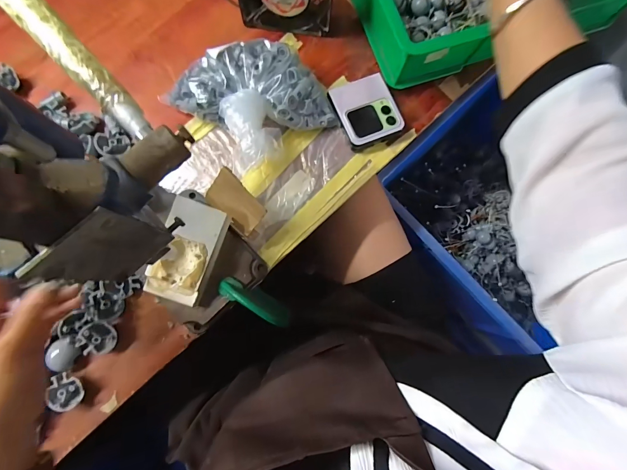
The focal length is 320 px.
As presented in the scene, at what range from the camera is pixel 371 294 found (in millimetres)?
495

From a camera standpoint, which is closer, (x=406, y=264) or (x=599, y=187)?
(x=599, y=187)

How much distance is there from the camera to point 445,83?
0.451 metres

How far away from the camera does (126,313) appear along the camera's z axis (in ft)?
1.253

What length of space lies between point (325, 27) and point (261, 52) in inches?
4.55

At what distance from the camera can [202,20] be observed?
0.468m

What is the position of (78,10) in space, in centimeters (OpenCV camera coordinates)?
(-33.7, -32.1, 45.7)

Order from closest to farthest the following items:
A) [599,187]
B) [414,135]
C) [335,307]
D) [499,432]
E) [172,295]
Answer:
[499,432]
[599,187]
[172,295]
[414,135]
[335,307]

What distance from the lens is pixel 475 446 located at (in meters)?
0.185

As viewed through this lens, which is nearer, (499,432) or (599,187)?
(499,432)

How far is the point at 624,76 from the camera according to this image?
0.809 meters

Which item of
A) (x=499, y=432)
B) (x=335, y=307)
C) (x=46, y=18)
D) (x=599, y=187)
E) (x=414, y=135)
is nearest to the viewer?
(x=499, y=432)

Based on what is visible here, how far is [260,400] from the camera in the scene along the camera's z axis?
0.270m

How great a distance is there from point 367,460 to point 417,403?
0.052 meters

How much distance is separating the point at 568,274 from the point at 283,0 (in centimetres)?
44.1

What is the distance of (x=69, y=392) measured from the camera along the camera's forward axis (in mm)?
349

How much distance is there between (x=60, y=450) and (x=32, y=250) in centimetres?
34.0

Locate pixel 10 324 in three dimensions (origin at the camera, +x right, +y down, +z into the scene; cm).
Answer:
(-23.9, 7.1, 25.1)

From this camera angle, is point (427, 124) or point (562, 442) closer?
point (562, 442)

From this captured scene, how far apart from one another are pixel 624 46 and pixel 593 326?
1.029 m

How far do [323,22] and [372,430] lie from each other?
1.593 ft

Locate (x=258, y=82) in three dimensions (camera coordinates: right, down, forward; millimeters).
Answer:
(-67, -185, 383)

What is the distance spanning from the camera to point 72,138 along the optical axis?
10.02 inches
